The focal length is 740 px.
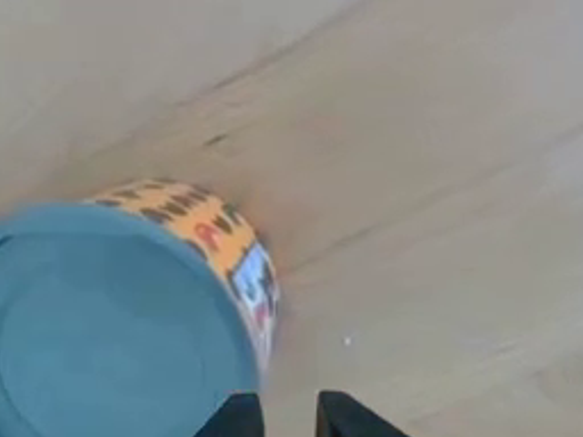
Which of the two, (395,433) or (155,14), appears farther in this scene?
(155,14)

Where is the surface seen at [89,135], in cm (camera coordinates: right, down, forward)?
(-5.1, -2.1, 18.6)

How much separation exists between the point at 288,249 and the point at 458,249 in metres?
0.04

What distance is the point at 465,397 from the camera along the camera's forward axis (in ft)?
0.63

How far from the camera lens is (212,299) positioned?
0.13 meters

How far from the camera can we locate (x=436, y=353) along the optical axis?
19.0 cm

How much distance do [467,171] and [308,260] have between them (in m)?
0.04

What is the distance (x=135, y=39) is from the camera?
0.18 meters

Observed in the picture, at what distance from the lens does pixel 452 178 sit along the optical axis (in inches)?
7.21

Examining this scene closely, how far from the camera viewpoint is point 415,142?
0.598 ft

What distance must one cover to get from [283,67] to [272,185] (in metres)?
0.03

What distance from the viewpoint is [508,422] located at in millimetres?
191

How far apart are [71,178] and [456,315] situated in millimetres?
104

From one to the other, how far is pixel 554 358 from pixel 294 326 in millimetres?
65

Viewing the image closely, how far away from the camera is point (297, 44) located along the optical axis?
0.18 metres

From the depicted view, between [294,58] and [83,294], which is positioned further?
[294,58]

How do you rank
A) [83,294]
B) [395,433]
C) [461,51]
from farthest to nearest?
[461,51]
[83,294]
[395,433]

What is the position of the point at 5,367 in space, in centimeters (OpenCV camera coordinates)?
(-5.4, 2.8, 13.3)

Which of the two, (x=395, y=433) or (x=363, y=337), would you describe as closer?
(x=395, y=433)

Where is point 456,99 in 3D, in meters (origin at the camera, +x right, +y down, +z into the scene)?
(0.038, -0.027, 0.180)

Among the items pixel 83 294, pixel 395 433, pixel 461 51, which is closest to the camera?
pixel 395 433

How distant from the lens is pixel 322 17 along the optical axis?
0.18 meters

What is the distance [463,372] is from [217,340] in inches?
3.30
